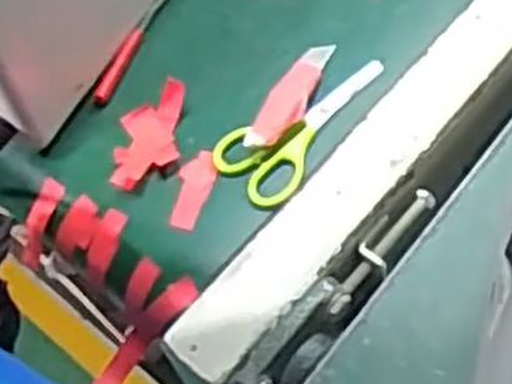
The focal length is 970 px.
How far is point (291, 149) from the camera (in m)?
0.641
